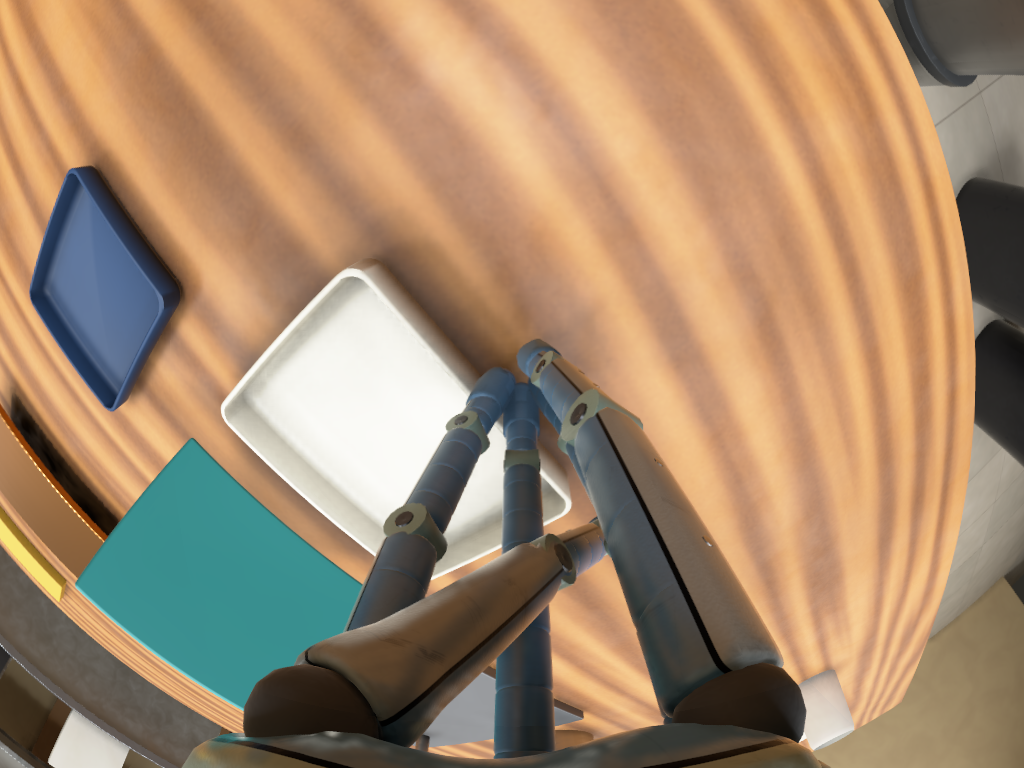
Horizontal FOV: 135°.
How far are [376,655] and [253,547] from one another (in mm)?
191

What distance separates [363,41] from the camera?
0.462 ft

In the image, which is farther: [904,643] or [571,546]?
[904,643]

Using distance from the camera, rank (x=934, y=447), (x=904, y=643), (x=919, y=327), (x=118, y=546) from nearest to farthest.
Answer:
(x=118, y=546), (x=919, y=327), (x=934, y=447), (x=904, y=643)

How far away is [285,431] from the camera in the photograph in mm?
227

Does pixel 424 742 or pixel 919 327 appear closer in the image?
pixel 919 327

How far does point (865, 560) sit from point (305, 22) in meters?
0.571

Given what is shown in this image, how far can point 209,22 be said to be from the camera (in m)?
0.126

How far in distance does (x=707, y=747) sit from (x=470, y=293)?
0.619 ft

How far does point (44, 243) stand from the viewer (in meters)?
0.153

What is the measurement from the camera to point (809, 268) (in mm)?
183

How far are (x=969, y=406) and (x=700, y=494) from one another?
0.272 m

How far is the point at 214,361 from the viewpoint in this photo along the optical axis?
211mm

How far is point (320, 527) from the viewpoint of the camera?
10.53 inches

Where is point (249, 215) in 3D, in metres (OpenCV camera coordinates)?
(-0.128, -0.082, 0.176)

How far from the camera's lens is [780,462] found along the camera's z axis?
239 mm

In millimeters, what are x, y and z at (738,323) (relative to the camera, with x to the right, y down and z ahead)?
(114, -31, 199)

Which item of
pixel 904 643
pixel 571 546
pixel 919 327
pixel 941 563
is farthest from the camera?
pixel 904 643

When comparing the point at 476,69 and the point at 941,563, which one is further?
the point at 941,563

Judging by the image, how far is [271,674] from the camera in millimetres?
34

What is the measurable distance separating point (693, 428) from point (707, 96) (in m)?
0.171

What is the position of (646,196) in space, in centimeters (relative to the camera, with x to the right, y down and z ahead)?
(5.9, -8.2, 17.3)

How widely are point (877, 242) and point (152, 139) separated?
0.401 m
